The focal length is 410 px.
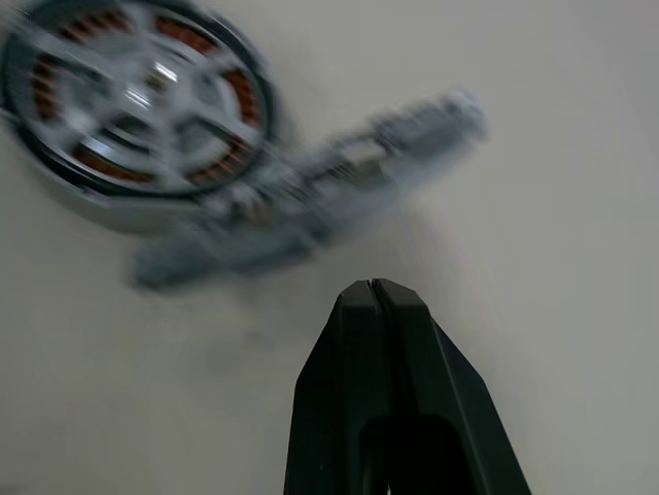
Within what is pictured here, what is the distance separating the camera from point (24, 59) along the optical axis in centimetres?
13.3

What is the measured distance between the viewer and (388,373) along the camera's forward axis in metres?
0.066

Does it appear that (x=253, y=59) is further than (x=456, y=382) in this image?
Yes

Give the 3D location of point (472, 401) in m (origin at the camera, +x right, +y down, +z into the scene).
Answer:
(0.023, 0.024, 0.063)

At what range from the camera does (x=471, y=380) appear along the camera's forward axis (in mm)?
67

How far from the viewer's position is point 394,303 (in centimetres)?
7.6

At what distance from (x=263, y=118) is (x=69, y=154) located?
69mm

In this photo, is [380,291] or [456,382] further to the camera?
[380,291]

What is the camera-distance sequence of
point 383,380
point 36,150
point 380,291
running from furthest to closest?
point 36,150, point 380,291, point 383,380

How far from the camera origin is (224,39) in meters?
0.163

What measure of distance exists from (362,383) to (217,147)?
11.6 cm

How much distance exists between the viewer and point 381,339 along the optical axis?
7.0cm

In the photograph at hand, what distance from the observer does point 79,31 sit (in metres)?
0.142

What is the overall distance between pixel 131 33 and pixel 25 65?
0.120 feet

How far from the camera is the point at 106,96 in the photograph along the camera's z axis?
14.1cm

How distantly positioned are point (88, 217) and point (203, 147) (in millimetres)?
47

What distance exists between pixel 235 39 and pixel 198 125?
0.043m

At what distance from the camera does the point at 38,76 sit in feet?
0.439

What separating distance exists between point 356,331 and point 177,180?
0.331ft

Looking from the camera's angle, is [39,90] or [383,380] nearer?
[383,380]

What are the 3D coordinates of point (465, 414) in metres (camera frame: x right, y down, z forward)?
(0.021, 0.025, 0.060)

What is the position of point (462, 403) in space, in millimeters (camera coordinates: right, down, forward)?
(21, 24, 61)

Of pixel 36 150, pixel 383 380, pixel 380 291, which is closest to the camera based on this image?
pixel 383 380
